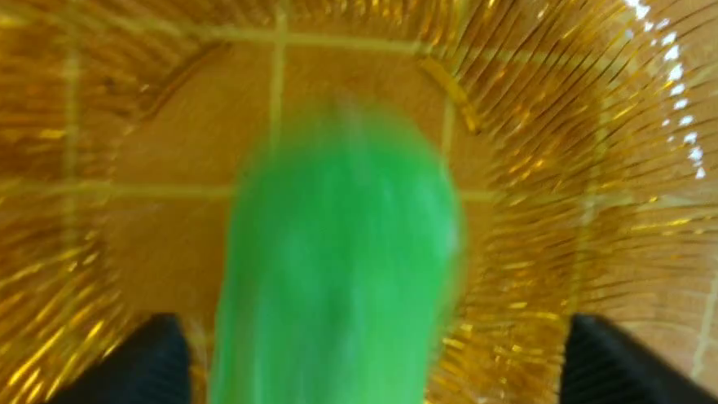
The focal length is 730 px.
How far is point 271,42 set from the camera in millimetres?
189

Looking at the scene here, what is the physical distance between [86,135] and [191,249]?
0.040m

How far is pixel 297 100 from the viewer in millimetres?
195

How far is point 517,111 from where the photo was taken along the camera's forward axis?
212 millimetres

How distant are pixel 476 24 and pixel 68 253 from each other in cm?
12.3

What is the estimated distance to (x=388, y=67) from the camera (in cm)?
19.9

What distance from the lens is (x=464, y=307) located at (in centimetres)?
22.6

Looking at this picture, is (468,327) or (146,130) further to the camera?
(468,327)

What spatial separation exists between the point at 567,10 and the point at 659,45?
31 mm

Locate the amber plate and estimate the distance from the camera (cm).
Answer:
(570, 86), 21.2 cm

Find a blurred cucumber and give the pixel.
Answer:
[333, 273]

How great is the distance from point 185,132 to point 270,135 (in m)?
0.022

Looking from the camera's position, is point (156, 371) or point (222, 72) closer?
point (156, 371)

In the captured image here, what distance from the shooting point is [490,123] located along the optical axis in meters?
0.211

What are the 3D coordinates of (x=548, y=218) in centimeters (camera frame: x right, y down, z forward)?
(5.7, 0.5, 22.3)

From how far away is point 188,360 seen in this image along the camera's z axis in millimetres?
100

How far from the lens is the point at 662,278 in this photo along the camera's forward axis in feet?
0.767

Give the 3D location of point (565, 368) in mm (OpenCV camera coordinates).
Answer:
(30, 24, 107)

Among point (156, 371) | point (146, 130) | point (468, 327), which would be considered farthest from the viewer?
point (468, 327)
